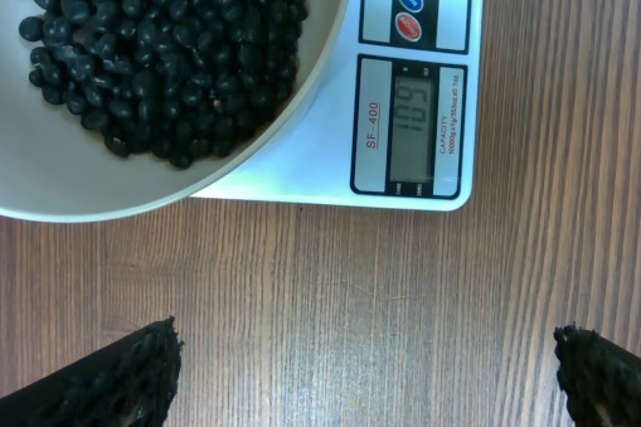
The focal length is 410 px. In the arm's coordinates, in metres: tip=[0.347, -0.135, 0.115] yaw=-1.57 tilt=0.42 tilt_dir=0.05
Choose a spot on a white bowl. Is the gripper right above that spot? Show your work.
White bowl: pixel (52, 179)
Spot straight below the gripper: (382, 256)
Gap right in the image: about -0.118 m
Gap up in the image: about 0.039 m
Image right, in the arm's axes = (cos(yaw), sin(yaw)) = (cos(-1.57), sin(-1.57)) = (0.001, -1.000)
Image up, in the arm's axes = (-sin(yaw), cos(yaw)) = (1.000, 0.001)
Move = gap right * image right + gap up * image up = -0.118 * (0.001, -1.000) + 0.039 * (1.000, 0.001) = (0.039, 0.118) m
New position = tip + move = (0.347, -0.135) + (0.039, 0.118) = (0.386, -0.017) m
Distance to move = sqrt(0.039^2 + 0.118^2) = 0.124 m
Lined up (within 0.02 m)? 0.124 >= 0.02, so no
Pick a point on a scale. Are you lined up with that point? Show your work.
Scale: pixel (375, 151)
Spot straight below the gripper: (382, 256)
Gap right in the image: about -0.004 m
Gap up in the image: about 0.055 m
Image right, in the arm's axes = (cos(yaw), sin(yaw)) = (cos(-1.57), sin(-1.57)) = (0.001, -1.000)
Image up, in the arm's axes = (-sin(yaw), cos(yaw)) = (1.000, 0.001)
Move = gap right * image right + gap up * image up = -0.004 * (0.001, -1.000) + 0.055 * (1.000, 0.001) = (0.055, 0.004) m
New position = tip + move = (0.347, -0.135) + (0.055, 0.004) = (0.402, -0.131) m
Distance to move = sqrt(0.055^2 + 0.004^2) = 0.055 m
Lined up (within 0.02 m)? 0.055 >= 0.02, so no
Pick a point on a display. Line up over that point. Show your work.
Display: pixel (412, 117)
Spot straight below the gripper: (382, 256)
Gap right in the image: about 0.014 m
Gap up in the image: about 0.072 m
Image right, in the arm's axes = (cos(yaw), sin(yaw)) = (cos(-1.57), sin(-1.57)) = (0.001, -1.000)
Image up, in the arm's axes = (-sin(yaw), cos(yaw)) = (1.000, 0.001)
Move = gap right * image right + gap up * image up = 0.014 * (0.001, -1.000) + 0.072 * (1.000, 0.001) = (0.072, -0.014) m
New position = tip + move = (0.347, -0.135) + (0.072, -0.014) = (0.419, -0.149) m
Distance to move = sqrt(0.072^2 + (-0.014)^2) = 0.073 m
Already lined up (within 0.02 m)? 0.073 >= 0.02, so no
